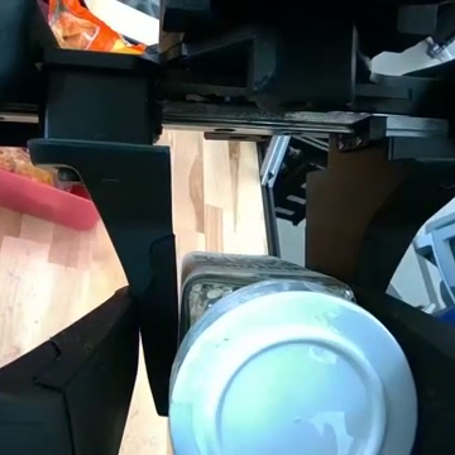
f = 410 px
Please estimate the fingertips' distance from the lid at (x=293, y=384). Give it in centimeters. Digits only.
4.2

